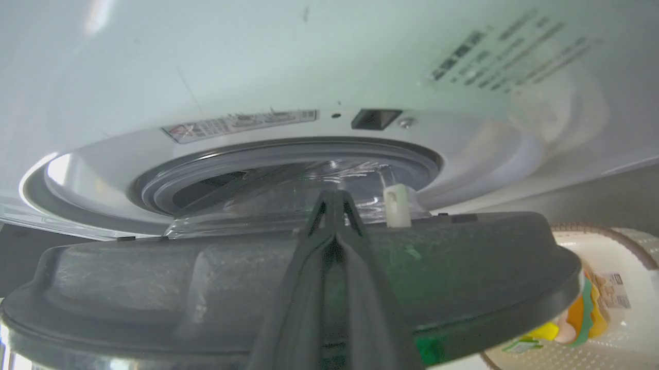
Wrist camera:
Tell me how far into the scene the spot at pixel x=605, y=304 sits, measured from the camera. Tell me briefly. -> Roughly 14.5 inches.
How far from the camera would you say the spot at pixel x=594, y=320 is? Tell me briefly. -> 14.2 inches from the camera.
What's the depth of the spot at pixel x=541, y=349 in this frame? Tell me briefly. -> About 15.5 inches.
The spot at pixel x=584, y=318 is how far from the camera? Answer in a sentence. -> The depth is 14.3 inches.
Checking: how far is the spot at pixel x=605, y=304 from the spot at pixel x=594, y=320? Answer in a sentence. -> My estimate is 1.3 inches.
